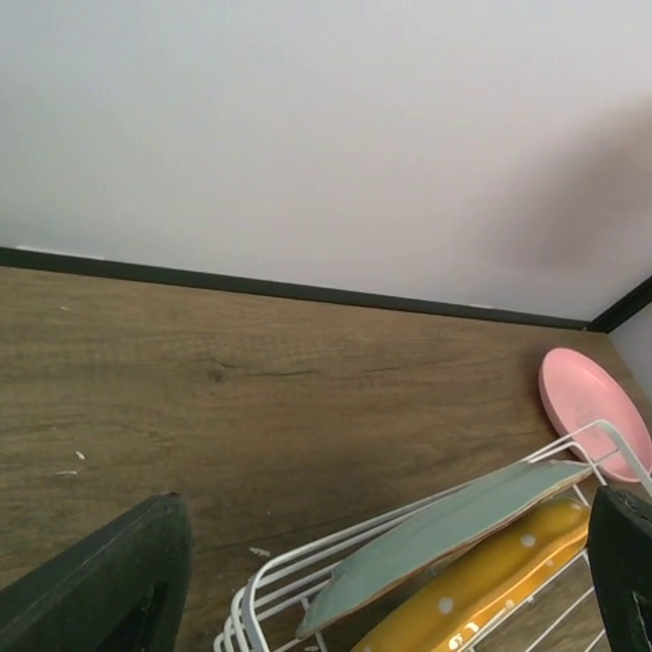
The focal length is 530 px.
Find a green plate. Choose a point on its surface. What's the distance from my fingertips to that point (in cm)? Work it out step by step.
Where the fingertips would meet: pixel (390, 524), depth ≈ 9.5 cm
Green plate: pixel (482, 508), depth ≈ 25.0 cm
Ahead = object depth - fingertip depth = 25.0 - 9.5 = 15.5 cm
Right of the fingertips ≈ 4.4 cm
Down from the fingertips ≈ 4.9 cm
Straight-line distance = √(ahead² + right² + down²) = √(15.5² + 4.4² + 4.9²) = 16.8 cm
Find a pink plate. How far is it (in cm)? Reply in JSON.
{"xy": [579, 393], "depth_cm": 73.6}
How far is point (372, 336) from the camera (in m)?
0.578
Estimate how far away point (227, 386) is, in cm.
43.5
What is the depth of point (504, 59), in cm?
44.3
